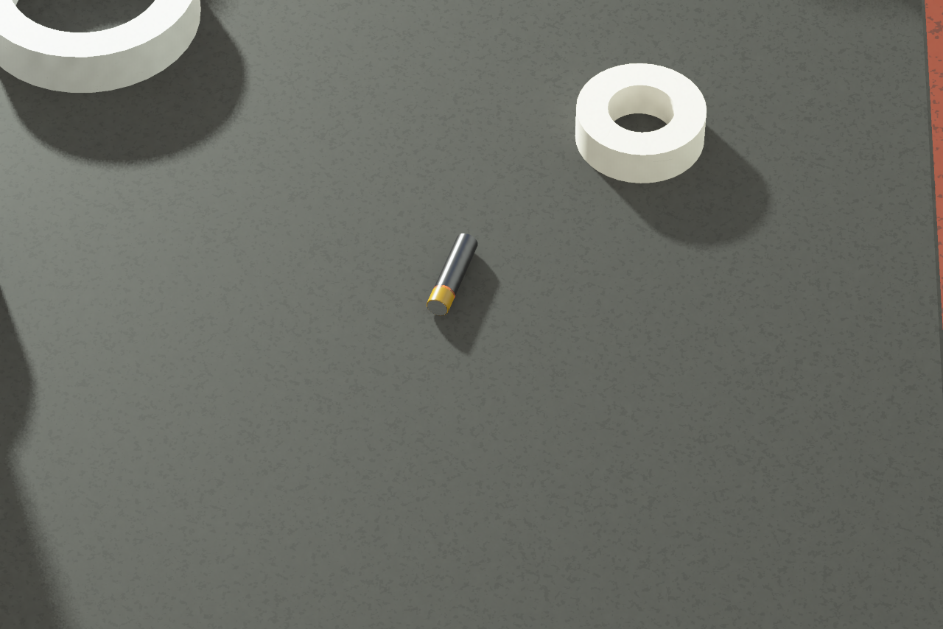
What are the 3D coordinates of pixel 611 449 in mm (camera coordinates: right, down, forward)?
(62, 60, 1466)

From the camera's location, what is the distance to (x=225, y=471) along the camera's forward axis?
4.781 ft

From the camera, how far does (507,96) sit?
5.295 ft

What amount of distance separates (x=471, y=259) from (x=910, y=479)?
0.229m

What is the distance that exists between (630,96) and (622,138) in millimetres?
37

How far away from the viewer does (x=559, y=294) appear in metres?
1.528

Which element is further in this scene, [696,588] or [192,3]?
[192,3]

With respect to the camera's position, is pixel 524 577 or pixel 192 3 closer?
pixel 524 577

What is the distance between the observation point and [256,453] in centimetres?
146.4

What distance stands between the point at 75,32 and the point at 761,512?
42.0 cm

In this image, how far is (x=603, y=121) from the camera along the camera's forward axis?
157.6 centimetres

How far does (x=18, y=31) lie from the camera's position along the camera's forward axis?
1.608m

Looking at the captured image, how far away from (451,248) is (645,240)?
9.1 cm

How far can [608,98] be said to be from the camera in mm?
1586

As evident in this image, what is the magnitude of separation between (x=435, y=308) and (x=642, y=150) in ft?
0.428

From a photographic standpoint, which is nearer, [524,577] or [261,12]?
[524,577]

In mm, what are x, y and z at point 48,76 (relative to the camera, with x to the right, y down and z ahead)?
(-204, -115, 1609)

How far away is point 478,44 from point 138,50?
0.550 feet

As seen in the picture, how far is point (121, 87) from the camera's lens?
1.616 meters

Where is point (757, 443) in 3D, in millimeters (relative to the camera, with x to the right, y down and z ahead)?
(126, 57, 1469)

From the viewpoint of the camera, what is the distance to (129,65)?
5.276ft
